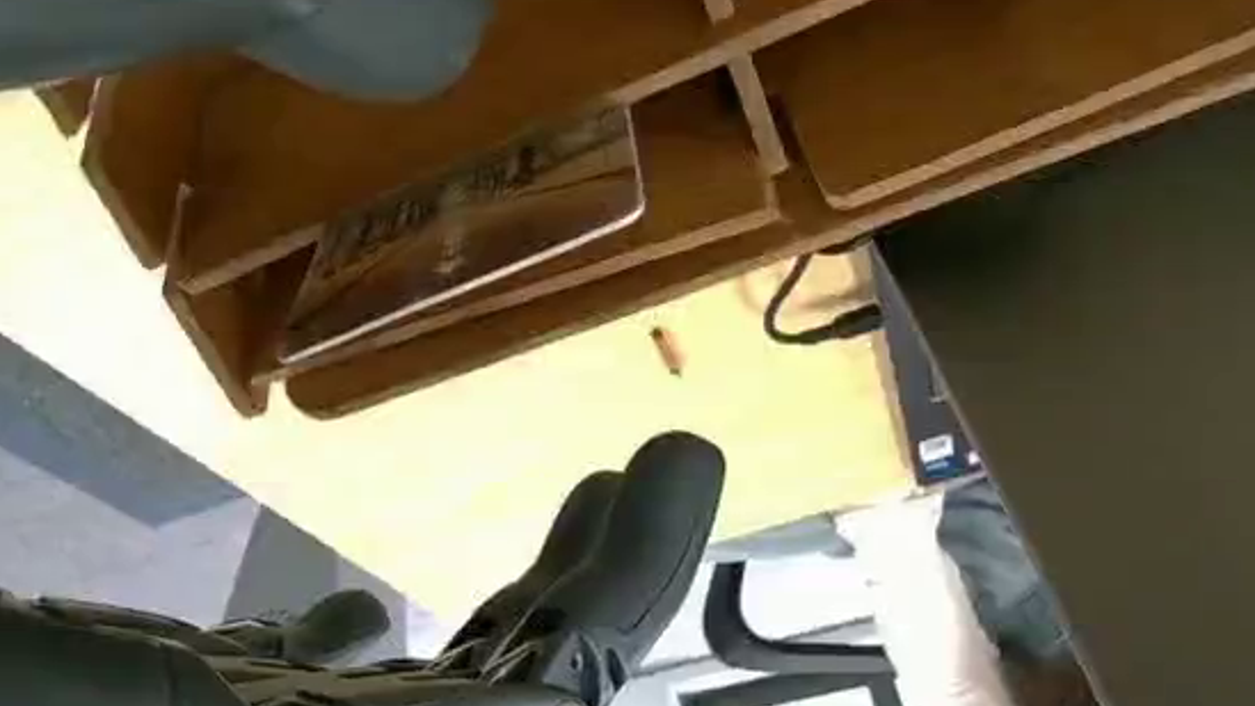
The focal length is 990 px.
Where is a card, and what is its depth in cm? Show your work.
Pixel: (469, 225)
Endpoints: (289, 309), (637, 152)
Size in the image = √((637 − 289)² + (309 − 152)²) = 382 px
True size ≈ 5.7 cm
Distance = focal length × true size / size in the image = 990 × 5.7 / 382 = 14.8 cm
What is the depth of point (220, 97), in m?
0.204
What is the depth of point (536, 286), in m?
0.172
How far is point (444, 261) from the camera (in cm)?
14.0
